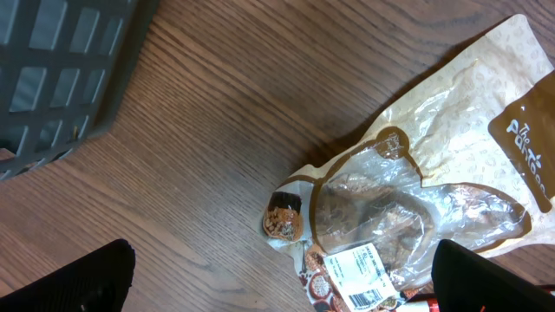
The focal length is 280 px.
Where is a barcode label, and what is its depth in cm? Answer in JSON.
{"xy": [359, 276], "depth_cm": 20.8}
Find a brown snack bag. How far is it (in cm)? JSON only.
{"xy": [444, 176], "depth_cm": 18.4}
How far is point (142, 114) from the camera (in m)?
0.246
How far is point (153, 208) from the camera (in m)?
0.264
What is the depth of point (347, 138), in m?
0.215
